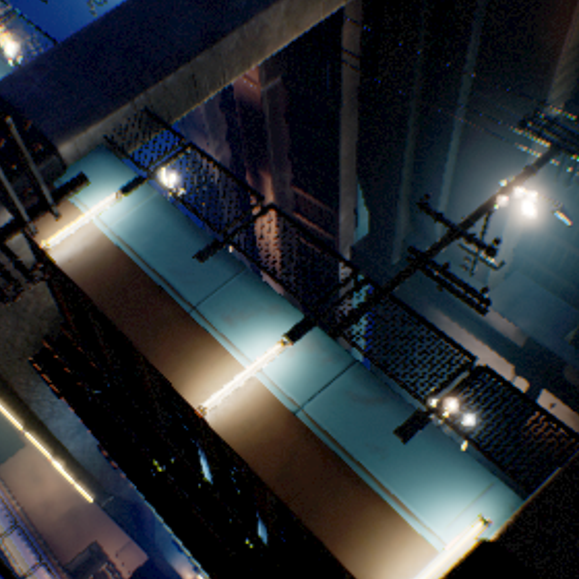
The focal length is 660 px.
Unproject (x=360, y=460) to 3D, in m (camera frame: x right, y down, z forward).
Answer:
(1.06, 2.65, 10.02)

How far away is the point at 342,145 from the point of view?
104 ft

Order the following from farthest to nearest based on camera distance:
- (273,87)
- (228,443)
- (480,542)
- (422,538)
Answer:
1. (273,87)
2. (228,443)
3. (422,538)
4. (480,542)

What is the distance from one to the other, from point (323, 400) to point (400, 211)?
1933 cm

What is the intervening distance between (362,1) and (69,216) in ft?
49.5

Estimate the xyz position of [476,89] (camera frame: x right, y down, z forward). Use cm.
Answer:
(588, -623, 2341)

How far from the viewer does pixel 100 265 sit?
1267 centimetres

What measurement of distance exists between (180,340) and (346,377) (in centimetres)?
297

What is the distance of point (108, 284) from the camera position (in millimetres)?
12389

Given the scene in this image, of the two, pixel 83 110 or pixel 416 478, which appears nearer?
pixel 416 478

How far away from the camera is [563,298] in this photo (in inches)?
1122

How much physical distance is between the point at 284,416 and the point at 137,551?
4491cm

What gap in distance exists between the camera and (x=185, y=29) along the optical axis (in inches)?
616

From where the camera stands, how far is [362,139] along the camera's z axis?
94.3ft

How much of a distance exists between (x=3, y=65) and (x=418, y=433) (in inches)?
534

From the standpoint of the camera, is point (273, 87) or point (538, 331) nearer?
point (538, 331)

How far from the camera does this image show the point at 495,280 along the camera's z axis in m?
29.6

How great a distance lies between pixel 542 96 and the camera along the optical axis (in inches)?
853

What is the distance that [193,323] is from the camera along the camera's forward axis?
38.5ft

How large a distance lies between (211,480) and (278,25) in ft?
35.0

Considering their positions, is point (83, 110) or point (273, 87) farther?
point (273, 87)

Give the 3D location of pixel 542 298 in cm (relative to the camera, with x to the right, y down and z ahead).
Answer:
(1008, 62, 2839)

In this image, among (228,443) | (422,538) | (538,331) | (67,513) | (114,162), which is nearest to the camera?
(422,538)
